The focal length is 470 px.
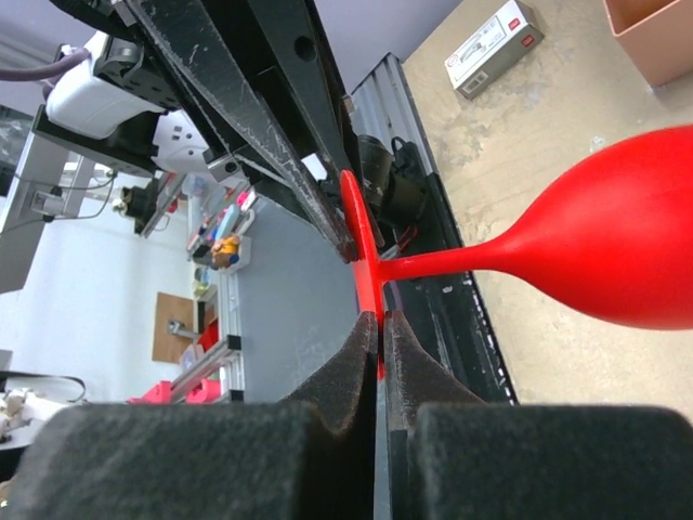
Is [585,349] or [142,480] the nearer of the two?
[142,480]

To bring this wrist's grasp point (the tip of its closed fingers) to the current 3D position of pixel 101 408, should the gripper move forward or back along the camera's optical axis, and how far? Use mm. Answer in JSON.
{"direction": "back", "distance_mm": 114}

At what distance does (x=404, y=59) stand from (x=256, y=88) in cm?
63.3

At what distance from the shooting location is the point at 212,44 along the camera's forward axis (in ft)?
0.581

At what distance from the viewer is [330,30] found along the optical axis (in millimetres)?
715

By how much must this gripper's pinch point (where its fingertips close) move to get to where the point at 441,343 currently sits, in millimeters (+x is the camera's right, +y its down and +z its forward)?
(98, 79, 385)

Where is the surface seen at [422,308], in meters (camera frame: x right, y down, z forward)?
(0.095, 0.059, 0.571)

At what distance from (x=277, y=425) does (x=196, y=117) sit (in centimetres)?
21.7

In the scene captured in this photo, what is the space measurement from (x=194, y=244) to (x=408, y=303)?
2.968 ft

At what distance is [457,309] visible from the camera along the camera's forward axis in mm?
533

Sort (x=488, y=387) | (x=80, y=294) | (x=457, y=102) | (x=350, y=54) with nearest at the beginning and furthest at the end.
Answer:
1. (x=488, y=387)
2. (x=457, y=102)
3. (x=350, y=54)
4. (x=80, y=294)

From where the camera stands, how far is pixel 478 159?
0.565m

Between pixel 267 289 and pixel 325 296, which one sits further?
pixel 267 289

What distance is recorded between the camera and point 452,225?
0.571 meters

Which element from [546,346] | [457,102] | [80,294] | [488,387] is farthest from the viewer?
[80,294]

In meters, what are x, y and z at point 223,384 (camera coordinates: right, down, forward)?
(-0.226, 0.231, 0.891)

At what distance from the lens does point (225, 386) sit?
2.900 feet

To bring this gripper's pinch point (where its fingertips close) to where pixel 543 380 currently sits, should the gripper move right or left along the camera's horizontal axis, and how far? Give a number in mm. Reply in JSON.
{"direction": "right", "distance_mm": 178}

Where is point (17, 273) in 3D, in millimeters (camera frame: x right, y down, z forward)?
(-744, 31, 1126)

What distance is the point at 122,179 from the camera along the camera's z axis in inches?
64.96

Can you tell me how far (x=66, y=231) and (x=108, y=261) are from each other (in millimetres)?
266

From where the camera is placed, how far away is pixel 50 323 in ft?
8.146

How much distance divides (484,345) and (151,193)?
1456mm

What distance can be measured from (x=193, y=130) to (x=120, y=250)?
104.90 inches

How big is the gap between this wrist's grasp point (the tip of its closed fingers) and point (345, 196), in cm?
5.7

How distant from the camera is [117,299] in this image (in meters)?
2.767

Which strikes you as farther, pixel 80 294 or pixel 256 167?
pixel 80 294
